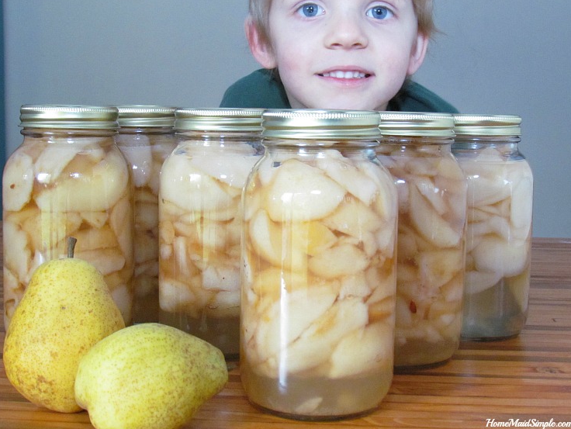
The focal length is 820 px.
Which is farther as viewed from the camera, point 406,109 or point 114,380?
point 406,109

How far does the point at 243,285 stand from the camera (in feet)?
2.12

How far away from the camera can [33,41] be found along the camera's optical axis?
2.67 m

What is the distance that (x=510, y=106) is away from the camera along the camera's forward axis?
273cm

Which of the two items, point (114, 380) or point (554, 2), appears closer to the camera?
point (114, 380)

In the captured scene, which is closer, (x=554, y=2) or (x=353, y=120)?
(x=353, y=120)

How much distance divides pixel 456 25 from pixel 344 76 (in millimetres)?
1768

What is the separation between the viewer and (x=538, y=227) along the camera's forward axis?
2.78m

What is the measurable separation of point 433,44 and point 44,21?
4.13 ft

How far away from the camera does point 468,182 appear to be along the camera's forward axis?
81cm

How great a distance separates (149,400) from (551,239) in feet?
3.30

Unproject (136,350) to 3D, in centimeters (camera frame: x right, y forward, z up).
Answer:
(-10, 57, -9)

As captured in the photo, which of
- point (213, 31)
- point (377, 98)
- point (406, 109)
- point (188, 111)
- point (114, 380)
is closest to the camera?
point (114, 380)

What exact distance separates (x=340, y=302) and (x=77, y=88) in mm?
2250

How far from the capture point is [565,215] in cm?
280

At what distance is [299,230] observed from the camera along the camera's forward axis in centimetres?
60

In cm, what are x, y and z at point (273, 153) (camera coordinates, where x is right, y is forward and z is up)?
(-1, 64, 5)

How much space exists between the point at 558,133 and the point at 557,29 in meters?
0.34

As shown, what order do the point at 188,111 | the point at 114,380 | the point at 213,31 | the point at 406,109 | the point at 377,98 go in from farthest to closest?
the point at 213,31
the point at 406,109
the point at 377,98
the point at 188,111
the point at 114,380

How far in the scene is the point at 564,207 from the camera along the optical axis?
2.80 m

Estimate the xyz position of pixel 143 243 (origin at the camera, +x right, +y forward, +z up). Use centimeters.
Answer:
(-14, 80, -3)

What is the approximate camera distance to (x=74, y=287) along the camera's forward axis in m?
0.63

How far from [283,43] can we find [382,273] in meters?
0.52
